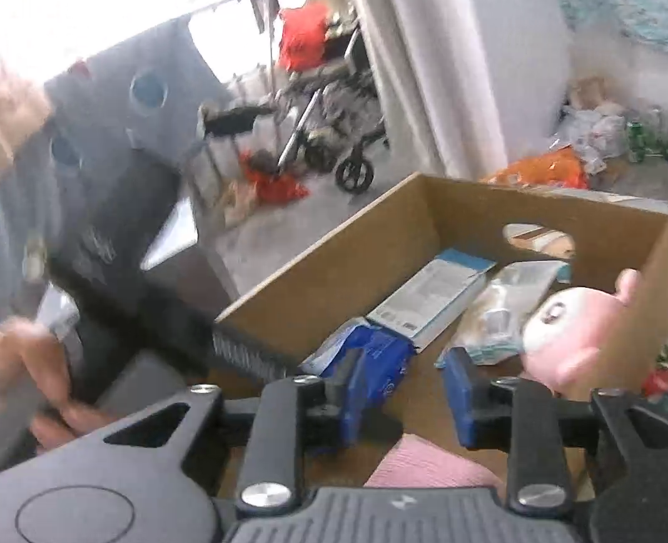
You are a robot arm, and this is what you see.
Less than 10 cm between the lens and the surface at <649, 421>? yes
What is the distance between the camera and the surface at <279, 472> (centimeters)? 6.7 cm
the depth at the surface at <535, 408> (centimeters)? 8.2 cm
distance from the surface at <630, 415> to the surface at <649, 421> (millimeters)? 4 mm
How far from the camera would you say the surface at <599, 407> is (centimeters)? 7.7 cm
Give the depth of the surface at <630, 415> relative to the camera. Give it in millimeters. 73 mm
